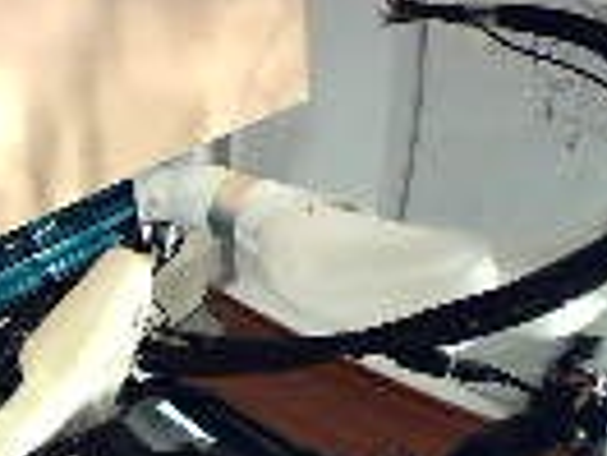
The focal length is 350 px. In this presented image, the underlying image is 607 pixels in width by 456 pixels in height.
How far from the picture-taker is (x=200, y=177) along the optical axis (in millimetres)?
446

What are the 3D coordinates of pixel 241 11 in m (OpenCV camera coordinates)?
(-0.082, -0.335, 0.473)

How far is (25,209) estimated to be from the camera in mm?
276

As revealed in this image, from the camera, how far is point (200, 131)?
47.6 centimetres

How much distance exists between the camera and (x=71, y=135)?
0.295 m

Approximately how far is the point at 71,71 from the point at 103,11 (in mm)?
77

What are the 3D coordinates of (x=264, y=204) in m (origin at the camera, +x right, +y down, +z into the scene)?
(-0.043, -0.025, 0.397)

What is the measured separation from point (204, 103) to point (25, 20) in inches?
11.05

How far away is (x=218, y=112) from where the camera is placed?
500 mm

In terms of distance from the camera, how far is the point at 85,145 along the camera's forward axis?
0.314 meters

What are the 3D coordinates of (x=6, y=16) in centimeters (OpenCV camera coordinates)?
(-24.9, -17.7, 18.8)

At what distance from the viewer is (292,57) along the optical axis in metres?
0.650

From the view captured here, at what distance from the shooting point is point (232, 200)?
16.28 inches

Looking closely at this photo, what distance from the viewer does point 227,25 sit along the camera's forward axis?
0.455 m
